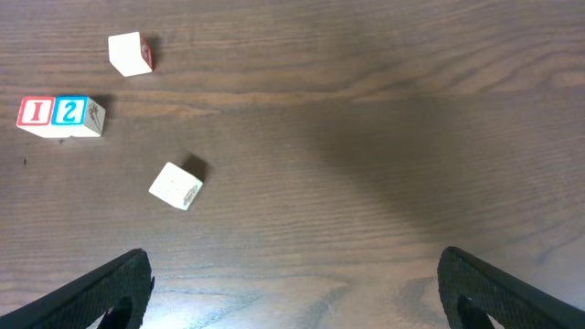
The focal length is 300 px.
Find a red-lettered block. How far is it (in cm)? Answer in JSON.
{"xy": [37, 105], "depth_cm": 27.2}
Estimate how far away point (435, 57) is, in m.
0.330
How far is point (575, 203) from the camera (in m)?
0.291
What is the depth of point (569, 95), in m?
0.321
